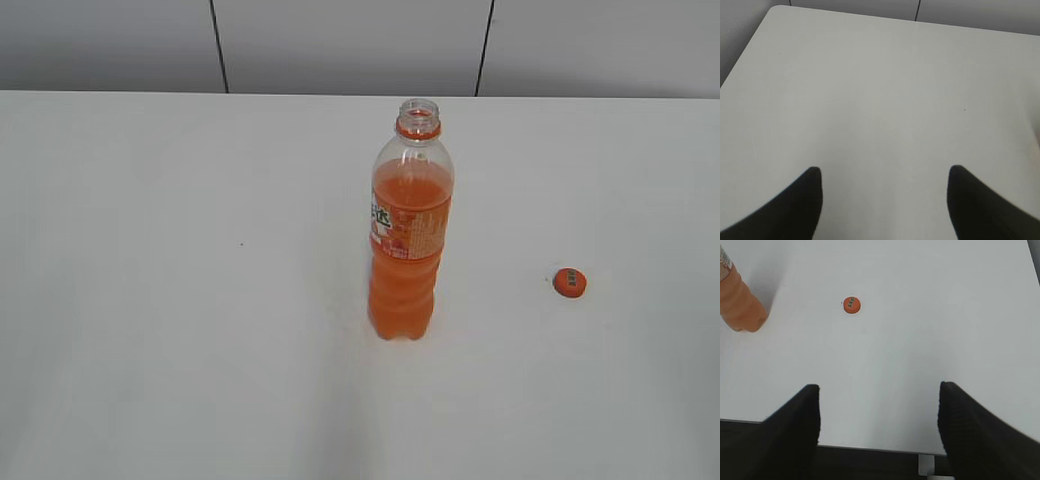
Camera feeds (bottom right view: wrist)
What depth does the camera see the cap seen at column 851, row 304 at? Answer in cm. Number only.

43.5

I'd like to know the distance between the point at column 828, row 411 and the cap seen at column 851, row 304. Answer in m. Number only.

0.182

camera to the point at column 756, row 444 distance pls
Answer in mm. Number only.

75

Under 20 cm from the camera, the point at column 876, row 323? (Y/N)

N.

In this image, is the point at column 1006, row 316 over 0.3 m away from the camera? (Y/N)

Y.

